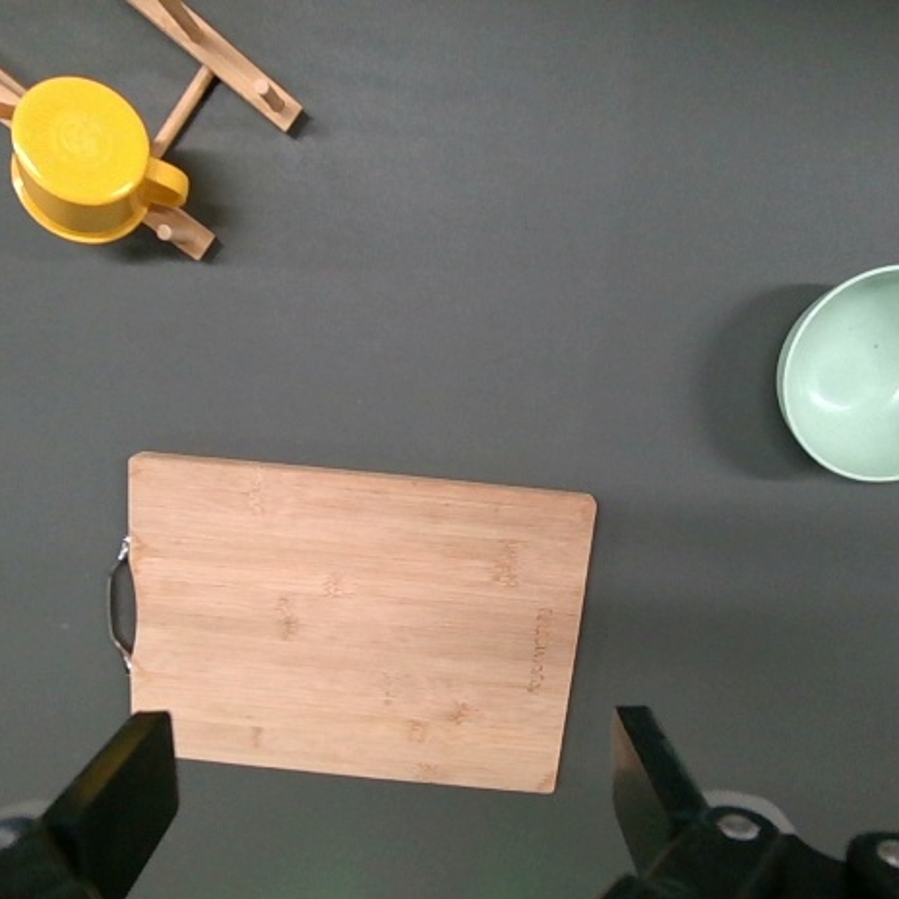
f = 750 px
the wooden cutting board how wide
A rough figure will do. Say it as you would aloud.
Thirty-three centimetres
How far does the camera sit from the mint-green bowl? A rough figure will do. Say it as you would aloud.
Fifty centimetres
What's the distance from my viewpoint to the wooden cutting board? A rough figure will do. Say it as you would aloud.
Fifty-six centimetres
